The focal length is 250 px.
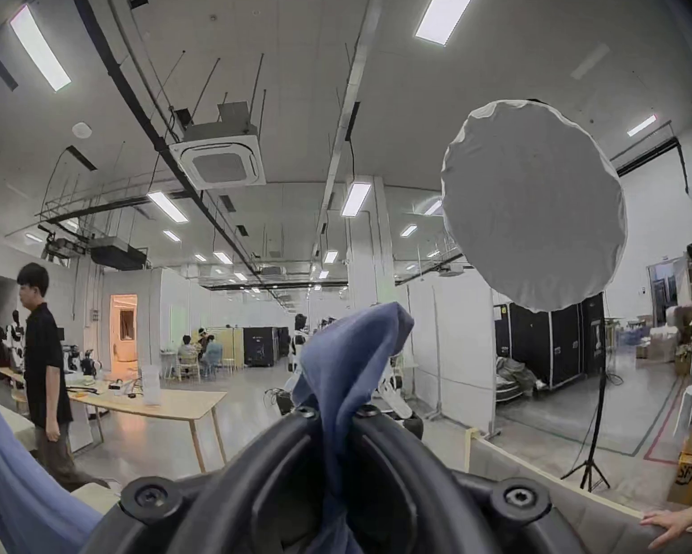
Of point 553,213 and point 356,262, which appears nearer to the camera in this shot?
point 553,213

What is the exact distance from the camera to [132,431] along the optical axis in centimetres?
209.4

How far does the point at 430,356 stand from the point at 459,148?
299.0 centimetres

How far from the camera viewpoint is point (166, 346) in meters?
5.61

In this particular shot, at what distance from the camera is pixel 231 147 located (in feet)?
7.78

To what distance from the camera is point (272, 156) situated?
5.20m

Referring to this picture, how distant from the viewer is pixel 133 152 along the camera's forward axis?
3826 mm

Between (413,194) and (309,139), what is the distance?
3631 millimetres

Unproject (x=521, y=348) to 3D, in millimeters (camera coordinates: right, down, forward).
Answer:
(2824, 1108, 3344)

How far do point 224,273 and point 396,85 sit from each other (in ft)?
24.34

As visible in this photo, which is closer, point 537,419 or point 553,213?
point 553,213

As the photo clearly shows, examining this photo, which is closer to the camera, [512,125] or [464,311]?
[512,125]

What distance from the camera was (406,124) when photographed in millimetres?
4431

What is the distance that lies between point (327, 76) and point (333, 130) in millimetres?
1330

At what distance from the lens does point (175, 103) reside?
10.384ft

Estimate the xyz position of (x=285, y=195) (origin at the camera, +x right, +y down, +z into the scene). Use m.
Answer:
(-1.689, -2.312, 6.843)

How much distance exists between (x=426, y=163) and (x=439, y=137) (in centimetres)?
96.7

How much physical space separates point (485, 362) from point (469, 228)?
1.83 m

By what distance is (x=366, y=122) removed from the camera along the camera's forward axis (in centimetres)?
440.6

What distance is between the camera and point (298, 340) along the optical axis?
140.81 inches

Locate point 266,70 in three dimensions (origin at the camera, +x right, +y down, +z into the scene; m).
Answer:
(-1.214, -3.308, 3.045)

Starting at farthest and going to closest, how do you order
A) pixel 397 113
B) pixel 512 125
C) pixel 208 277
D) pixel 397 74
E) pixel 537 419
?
1. pixel 208 277
2. pixel 397 113
3. pixel 397 74
4. pixel 537 419
5. pixel 512 125

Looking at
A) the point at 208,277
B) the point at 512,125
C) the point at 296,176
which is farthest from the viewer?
the point at 208,277
